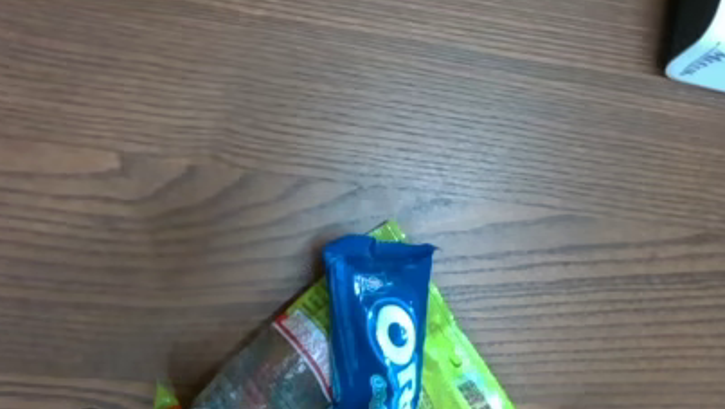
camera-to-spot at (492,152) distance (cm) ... 35.4
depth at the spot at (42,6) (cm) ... 33.6
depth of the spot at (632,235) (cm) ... 36.0
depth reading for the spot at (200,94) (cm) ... 34.0
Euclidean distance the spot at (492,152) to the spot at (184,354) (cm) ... 21.3
